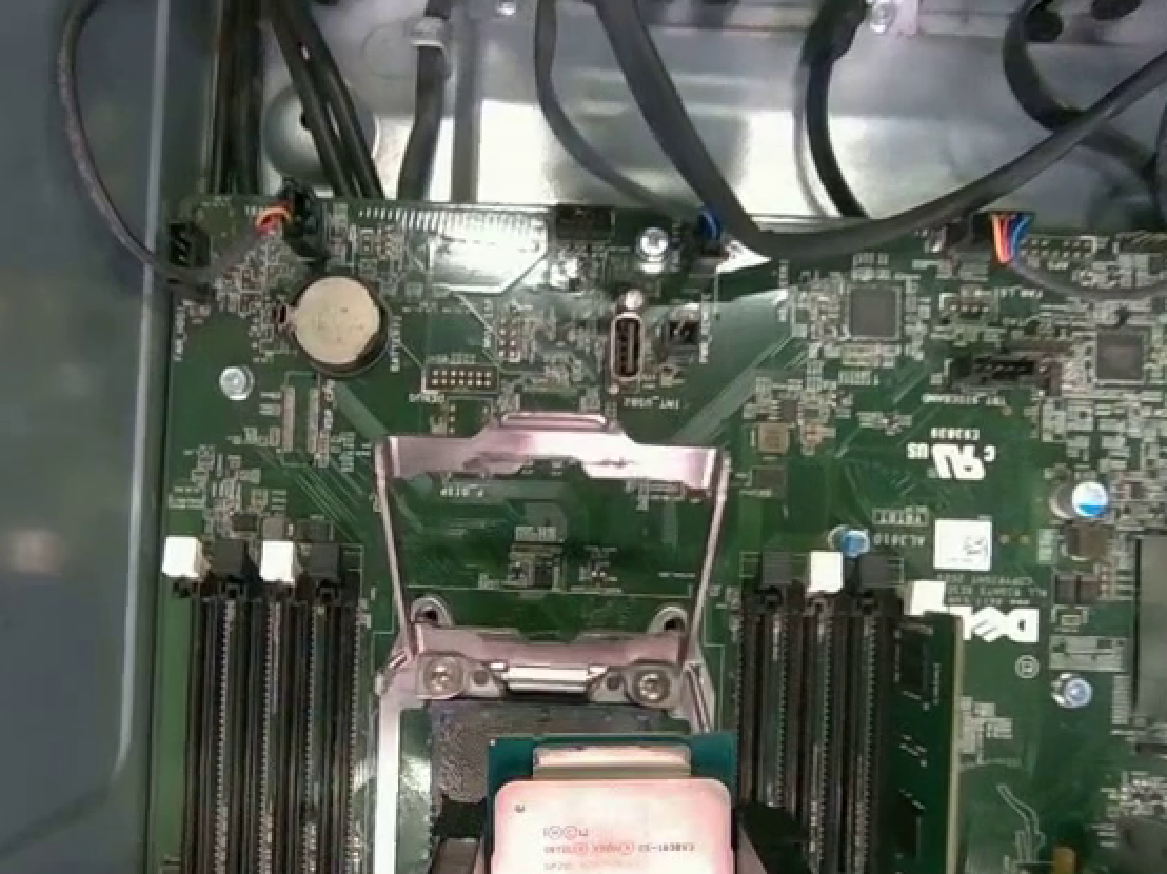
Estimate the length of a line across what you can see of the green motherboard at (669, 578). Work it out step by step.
Actual size ≈ 20.8 cm
Opposite edges: (220, 573), (1138, 585)
Size in pixels = sqrt((1138 - 220)^2 + (585 - 573)^2) = 918 px
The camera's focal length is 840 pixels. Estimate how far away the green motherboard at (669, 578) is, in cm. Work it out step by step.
Distance = focal length * actual size / size in pixels = 840 * 20.8 / 918 = 19.0 cm
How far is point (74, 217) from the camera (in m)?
0.161
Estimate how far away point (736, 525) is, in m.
0.194
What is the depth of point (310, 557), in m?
0.176
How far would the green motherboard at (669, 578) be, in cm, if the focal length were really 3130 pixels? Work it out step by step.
Distance = focal length * actual size / size in pixels = 3130 * 20.8 / 918 = 70.9 cm
